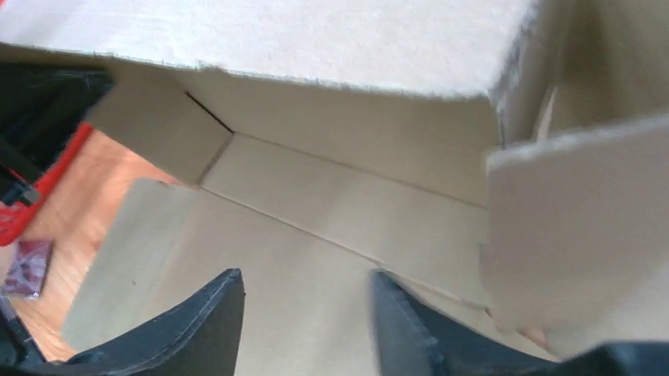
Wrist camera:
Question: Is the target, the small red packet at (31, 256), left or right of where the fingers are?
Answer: left

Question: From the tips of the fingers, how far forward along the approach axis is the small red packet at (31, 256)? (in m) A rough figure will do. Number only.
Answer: 0.19

